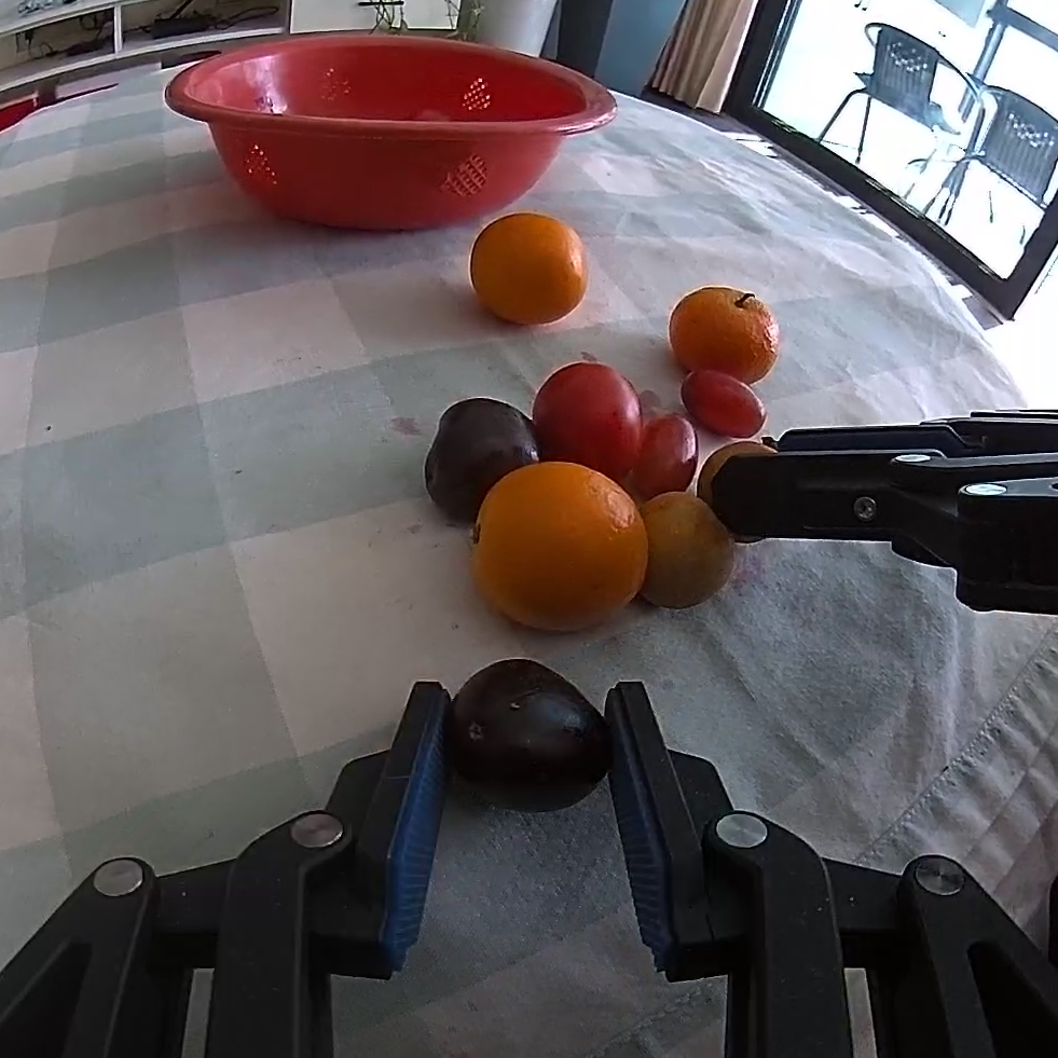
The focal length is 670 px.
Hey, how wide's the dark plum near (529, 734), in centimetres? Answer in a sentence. Measured across, the dark plum near (529, 734) comes to 2.9 cm.
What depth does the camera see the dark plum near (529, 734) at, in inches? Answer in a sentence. The estimated depth of the dark plum near (529, 734) from the camera is 4.2 in.
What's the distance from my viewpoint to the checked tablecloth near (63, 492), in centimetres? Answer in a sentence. Measured from the camera, the checked tablecloth near (63, 492) is 14.3 cm away.
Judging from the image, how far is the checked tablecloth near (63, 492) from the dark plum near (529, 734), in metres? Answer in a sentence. The real-world distance between the checked tablecloth near (63, 492) and the dark plum near (529, 734) is approximately 0.134 m.
